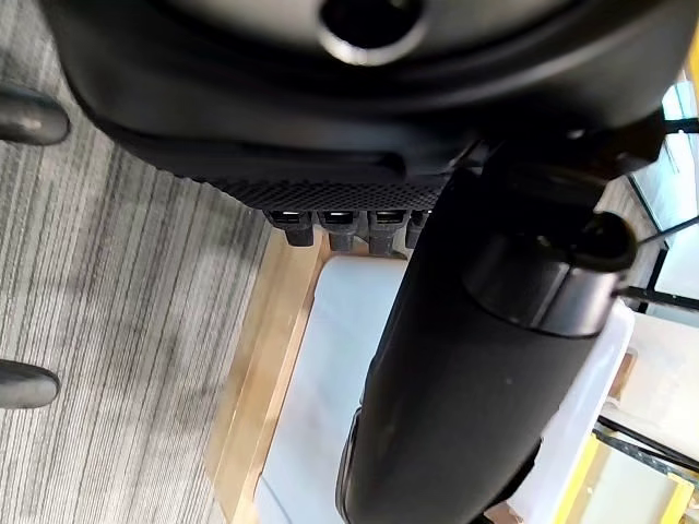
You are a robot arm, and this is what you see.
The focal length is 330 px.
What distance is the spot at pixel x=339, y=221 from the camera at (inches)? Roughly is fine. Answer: Somewhere near 6 in.
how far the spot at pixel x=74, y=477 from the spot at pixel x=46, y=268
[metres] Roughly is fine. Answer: It comes to 0.34 m.
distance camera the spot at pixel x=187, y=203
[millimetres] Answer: Its depth is about 508 mm.
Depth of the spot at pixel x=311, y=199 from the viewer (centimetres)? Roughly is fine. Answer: It's about 10 cm away.
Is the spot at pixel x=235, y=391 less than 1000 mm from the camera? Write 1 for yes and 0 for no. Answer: 1
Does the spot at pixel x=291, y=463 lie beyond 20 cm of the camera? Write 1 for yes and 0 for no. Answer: 1
